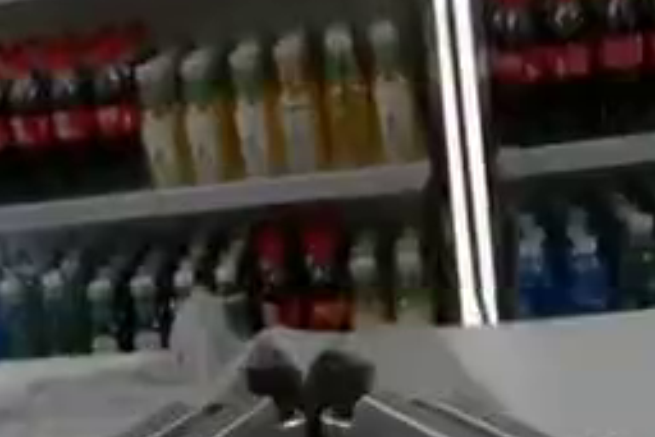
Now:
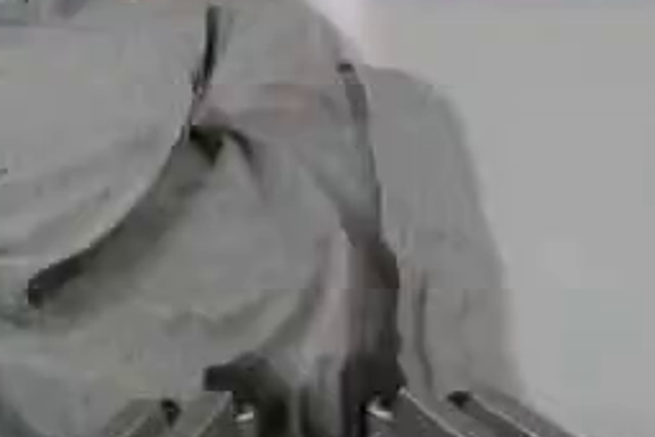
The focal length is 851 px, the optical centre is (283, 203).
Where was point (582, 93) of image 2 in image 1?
out of view
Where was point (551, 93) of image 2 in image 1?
out of view
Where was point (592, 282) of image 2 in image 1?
out of view
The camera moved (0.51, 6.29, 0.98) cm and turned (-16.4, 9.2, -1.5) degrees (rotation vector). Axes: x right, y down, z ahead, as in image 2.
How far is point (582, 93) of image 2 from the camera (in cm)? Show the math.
Match in image 1: out of view, so can't triangulate
Depth ≈ 38.7 cm
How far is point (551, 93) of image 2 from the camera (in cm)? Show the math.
Match in image 1: out of view, so can't triangulate
Depth ≈ 38.8 cm
